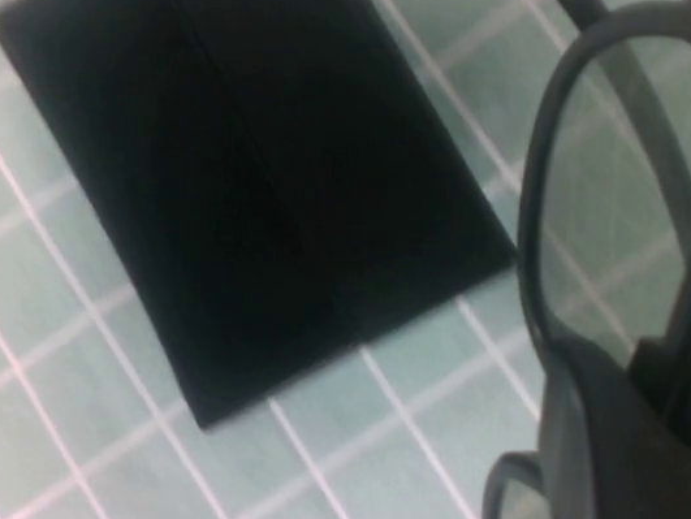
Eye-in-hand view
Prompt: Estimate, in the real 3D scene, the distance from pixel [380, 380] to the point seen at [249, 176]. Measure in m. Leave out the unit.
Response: 0.095

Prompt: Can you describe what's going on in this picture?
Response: A flat black rectangular item with a faint line down its middle lies at an angle on a pale green surface marked with a light grid. On the right, a dark object with a rounded loop reaches into view, possibly part of a gripper or something it holds. The picture is slightly blurry.

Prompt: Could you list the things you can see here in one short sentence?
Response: There's a flat black rectangle, a dark looped object at the right, and a pale green gridded surface.

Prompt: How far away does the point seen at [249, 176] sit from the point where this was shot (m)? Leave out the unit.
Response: 0.280

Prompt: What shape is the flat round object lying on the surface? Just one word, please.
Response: Rectangular

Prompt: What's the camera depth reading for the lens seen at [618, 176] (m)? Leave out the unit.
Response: 0.299

